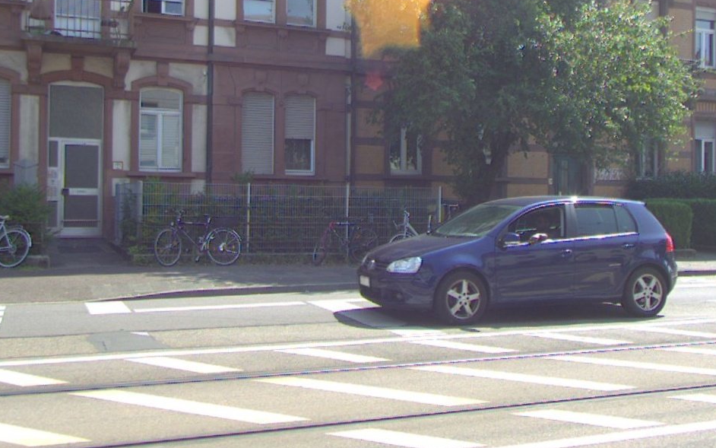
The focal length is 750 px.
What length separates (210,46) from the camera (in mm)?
18407

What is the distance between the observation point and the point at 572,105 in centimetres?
1492

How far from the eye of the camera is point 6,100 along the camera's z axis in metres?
16.7

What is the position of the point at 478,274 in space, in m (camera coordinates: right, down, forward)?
(1.39, 0.57, 8.91)

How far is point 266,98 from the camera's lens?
63.4 feet

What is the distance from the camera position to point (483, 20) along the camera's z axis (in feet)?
52.4

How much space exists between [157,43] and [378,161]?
6.65 metres

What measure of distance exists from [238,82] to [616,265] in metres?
11.9

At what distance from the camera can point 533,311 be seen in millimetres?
9654

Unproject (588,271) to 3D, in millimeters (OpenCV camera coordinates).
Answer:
(2803, 549, 9444)

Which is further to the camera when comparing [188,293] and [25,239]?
[25,239]

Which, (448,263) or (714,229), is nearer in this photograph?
(448,263)

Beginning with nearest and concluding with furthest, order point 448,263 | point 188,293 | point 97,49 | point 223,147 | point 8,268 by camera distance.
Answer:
point 448,263 → point 188,293 → point 8,268 → point 97,49 → point 223,147

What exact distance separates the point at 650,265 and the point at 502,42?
21.8 feet

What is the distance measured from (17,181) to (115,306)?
19.5 ft

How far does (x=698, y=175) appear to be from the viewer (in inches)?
941

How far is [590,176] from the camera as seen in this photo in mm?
23974

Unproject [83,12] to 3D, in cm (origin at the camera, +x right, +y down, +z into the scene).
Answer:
(-663, -488, 1738)

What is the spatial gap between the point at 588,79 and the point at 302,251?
6.59 meters

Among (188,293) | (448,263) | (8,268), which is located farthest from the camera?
(8,268)

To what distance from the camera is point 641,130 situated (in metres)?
16.9

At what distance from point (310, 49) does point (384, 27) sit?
4.80 m
